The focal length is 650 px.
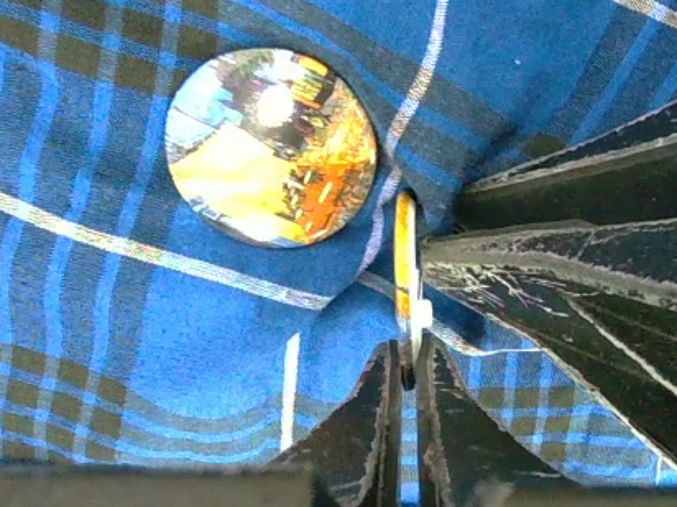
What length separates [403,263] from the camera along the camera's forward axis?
0.435 feet

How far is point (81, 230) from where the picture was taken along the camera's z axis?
13.7 cm

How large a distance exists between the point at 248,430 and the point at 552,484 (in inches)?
5.27

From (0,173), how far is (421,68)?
0.278 ft

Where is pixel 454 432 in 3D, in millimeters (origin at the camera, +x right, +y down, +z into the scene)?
(17, 26, 90)

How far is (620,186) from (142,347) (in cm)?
10.5

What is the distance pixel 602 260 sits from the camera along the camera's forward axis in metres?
0.10

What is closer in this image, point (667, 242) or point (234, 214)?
point (667, 242)

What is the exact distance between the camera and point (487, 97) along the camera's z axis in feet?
0.42

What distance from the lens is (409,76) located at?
0.13 metres

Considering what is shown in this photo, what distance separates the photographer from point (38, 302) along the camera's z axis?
0.467 ft

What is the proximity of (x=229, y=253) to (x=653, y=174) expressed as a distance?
0.09m

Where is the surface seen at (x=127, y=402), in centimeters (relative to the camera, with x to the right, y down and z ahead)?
(-4.8, 3.5, 15.4)

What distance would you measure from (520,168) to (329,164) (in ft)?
0.13

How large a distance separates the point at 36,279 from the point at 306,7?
7.8 cm

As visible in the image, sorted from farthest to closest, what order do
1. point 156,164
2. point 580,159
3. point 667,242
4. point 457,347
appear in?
point 457,347, point 156,164, point 580,159, point 667,242

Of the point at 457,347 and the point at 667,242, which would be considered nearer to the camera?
the point at 667,242

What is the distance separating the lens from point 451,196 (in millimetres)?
136

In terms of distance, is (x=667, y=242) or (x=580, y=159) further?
(x=580, y=159)

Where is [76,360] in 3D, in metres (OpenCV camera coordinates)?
(-0.058, 0.024, 0.149)

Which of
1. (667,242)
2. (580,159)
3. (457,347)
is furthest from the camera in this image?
(457,347)

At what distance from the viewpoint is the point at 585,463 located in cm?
18.4

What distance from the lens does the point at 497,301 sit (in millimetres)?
132
